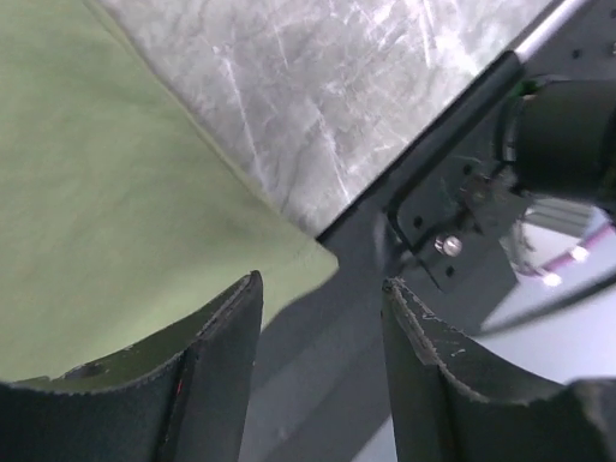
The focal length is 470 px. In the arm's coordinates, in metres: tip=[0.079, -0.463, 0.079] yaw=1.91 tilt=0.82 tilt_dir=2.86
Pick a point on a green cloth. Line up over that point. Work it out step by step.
Green cloth: at (107, 221)
Where the gripper would land: (245, 238)
Error right in the image ≈ -0.054 m
Error up in the image ≈ 0.014 m
Image right, in the arm's axes = (cos(yaw), sin(yaw)) = (cos(1.91), sin(1.91)) = (-0.333, 0.943)
Image up, in the arm's axes = (-sin(yaw), cos(yaw)) = (-0.943, -0.333)
Move = error right × image right + error up × image up = -0.054 × (-0.333, 0.943) + 0.014 × (-0.943, -0.333) = (0.005, -0.056) m
Target = tip + move = (0.079, -0.463) + (0.005, -0.056) = (0.084, -0.519) m
Length of the move = √(0.005² + (-0.056)²) = 0.056 m
Lined up already (within 0.02 m)? 0.056 ≥ 0.02, so no
